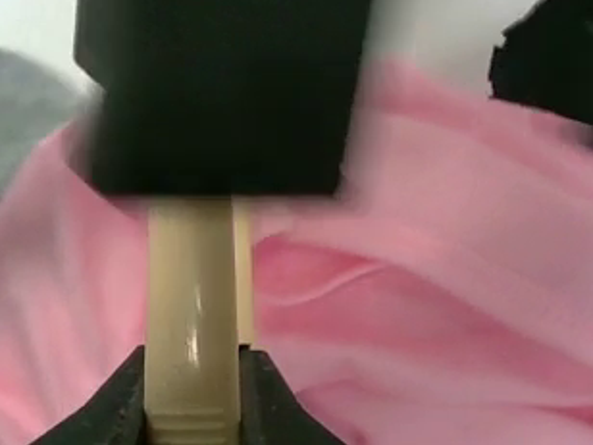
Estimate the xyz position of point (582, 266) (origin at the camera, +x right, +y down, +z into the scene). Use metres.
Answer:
(0.087, 0.014, 0.237)

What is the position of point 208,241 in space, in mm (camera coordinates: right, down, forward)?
(-13, 3, 112)

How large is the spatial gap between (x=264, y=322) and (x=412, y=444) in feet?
0.227

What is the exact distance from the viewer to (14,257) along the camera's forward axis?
29.7 centimetres

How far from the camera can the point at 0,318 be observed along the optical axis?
0.300m

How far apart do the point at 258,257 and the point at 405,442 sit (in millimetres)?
85

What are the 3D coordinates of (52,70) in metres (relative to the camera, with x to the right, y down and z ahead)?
(-0.106, -0.066, 0.325)

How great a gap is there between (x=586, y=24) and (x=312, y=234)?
0.111 metres

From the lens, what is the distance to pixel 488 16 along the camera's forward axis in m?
0.280

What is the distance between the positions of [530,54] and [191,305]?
0.096 meters

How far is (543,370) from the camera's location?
0.783 ft

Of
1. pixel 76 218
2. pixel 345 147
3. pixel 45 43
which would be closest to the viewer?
pixel 345 147

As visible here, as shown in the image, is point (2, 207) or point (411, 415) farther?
point (2, 207)

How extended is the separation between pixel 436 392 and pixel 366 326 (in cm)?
3.0

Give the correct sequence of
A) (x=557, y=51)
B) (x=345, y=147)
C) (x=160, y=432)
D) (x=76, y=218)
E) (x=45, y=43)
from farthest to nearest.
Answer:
(x=45, y=43), (x=76, y=218), (x=557, y=51), (x=160, y=432), (x=345, y=147)

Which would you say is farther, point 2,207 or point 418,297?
point 2,207

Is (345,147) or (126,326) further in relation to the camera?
(126,326)

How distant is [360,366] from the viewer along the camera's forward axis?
0.239 metres

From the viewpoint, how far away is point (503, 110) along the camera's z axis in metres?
0.267

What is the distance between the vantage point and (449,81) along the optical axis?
0.282 meters

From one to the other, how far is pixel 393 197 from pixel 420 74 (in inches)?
2.16

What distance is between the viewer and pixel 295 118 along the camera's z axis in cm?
6.1

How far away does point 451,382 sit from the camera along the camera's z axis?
24.0 cm
